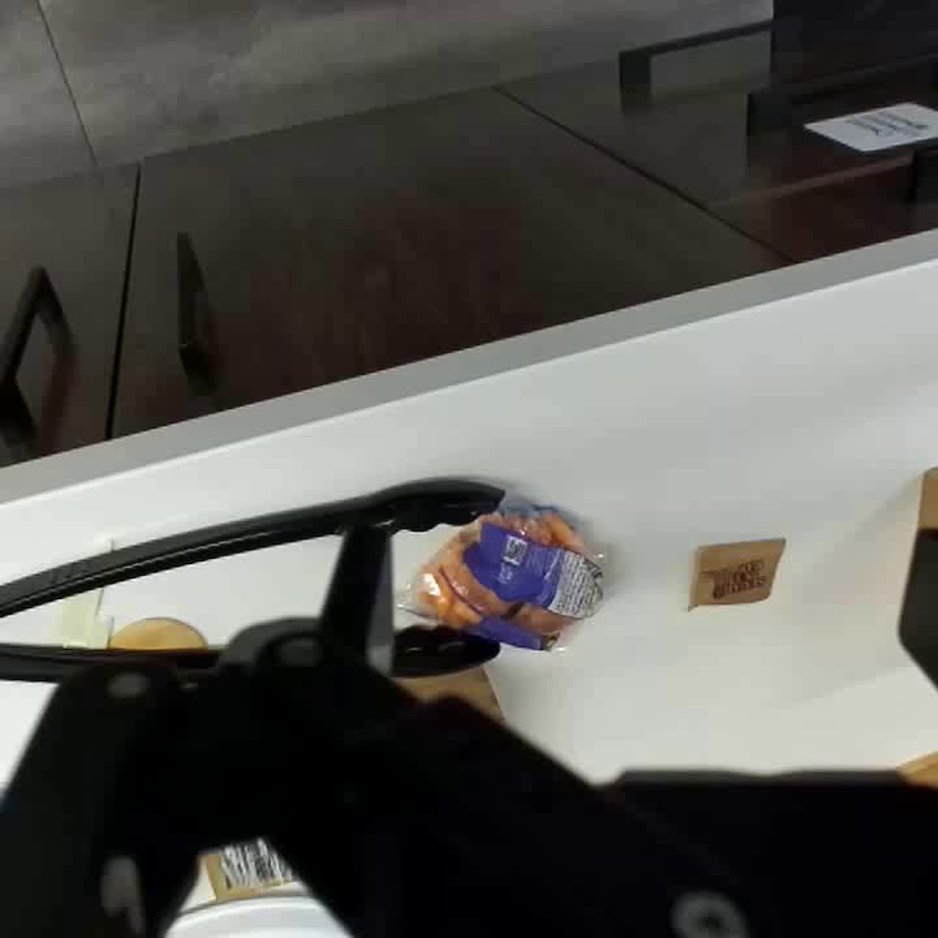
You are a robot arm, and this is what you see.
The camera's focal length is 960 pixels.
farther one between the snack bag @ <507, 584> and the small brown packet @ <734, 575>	The small brown packet
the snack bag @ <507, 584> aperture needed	8.2 cm
